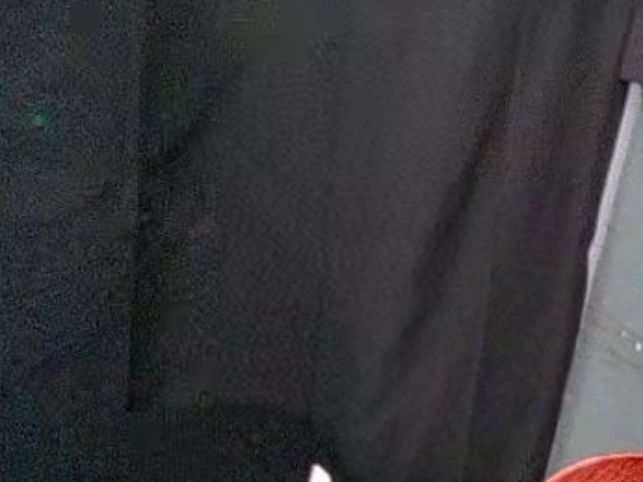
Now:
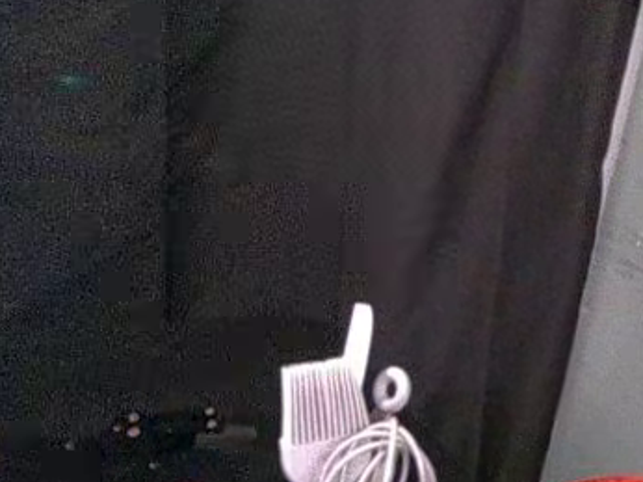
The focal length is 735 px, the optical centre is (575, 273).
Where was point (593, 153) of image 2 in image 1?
[579, 240]
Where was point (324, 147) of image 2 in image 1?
[301, 234]
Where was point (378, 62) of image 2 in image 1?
[360, 149]
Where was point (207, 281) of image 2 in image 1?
[173, 370]
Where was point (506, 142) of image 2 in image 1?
[490, 229]
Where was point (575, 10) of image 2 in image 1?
[562, 98]
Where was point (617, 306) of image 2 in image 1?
[601, 397]
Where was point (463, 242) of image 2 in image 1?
[443, 329]
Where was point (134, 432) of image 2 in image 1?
out of view
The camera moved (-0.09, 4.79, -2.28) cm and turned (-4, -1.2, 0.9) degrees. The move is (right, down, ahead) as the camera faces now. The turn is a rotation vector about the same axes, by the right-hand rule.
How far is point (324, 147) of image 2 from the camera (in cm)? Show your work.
Match in image 1: (301, 234)
Lens distortion: small
With the camera's turn undone = (301, 234) rotated by (4, 1.2, -0.9) degrees = (316, 187)
Disparity in y = 187 - 147 = 40 px
Pixels from centre = 187 - 273 = -86 px
Depth = (focal length × move down - pixels from centre × move ahead) / disparity = (735 × 4.79 - (-86) × (-2.28)) / 40 = (3520.65 - 196.08) / 40 = 3324.57 / 40 = 83.1 cm
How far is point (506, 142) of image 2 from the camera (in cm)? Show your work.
Match in image 1: (490, 229)
Lens distortion: small
With the camera's turn undone = (490, 229) rotated by (4, 1.2, -0.9) degrees = (504, 179)
Disparity in y = 179 - 142 = 37 px
Pixels from centre = 179 - 273 = -94 px
Depth = (focal length × move down - pixels from centre × move ahead) / disparity = (735 × 4.79 - (-94) × (-2.28)) / 37 = (3520.65 - 214.32) / 37 = 3306.33 / 37 = 89.4 cm
